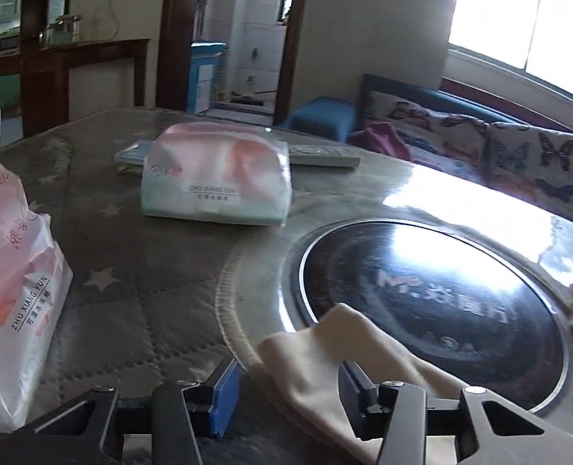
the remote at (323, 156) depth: 0.449 m.
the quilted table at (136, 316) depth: 0.194 m.
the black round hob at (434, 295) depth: 0.261 m.
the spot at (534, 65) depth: 2.019 m.
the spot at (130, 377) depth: 0.158 m.
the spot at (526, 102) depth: 2.060 m.
